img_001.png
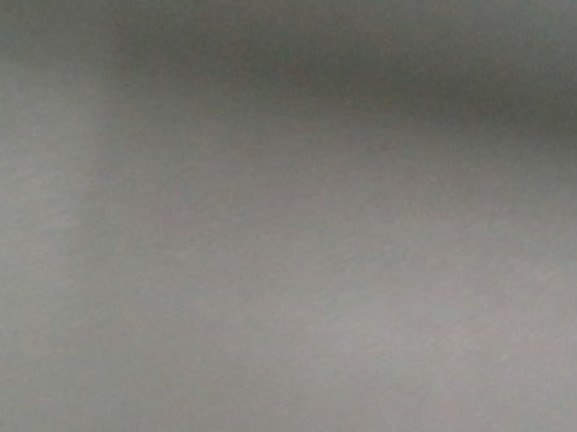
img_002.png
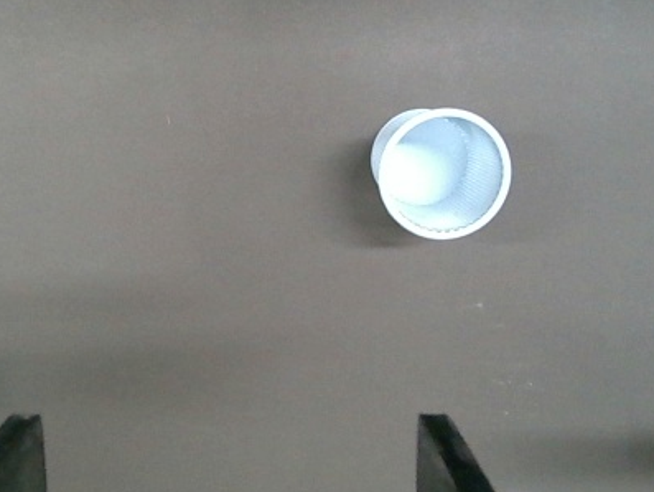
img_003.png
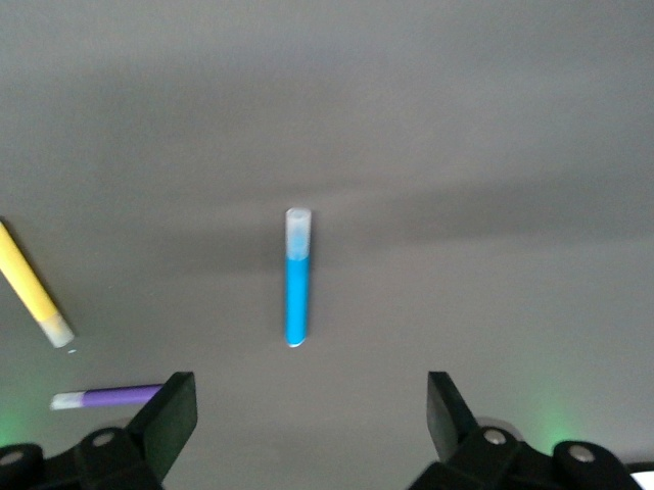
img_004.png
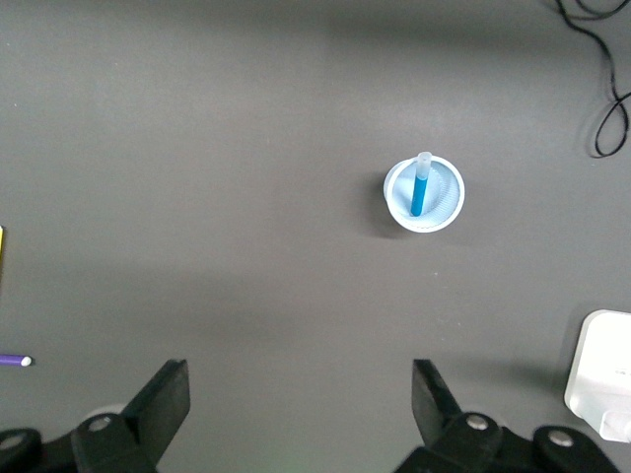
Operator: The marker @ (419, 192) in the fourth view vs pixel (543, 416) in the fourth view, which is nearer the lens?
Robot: marker @ (419, 192) in the fourth view
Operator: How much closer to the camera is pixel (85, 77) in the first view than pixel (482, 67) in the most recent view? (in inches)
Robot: 5.6
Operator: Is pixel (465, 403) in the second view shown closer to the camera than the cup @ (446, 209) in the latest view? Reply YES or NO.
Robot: NO
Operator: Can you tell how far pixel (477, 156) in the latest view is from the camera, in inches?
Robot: 20.8
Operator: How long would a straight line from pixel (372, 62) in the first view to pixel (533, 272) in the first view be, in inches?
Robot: 4.6
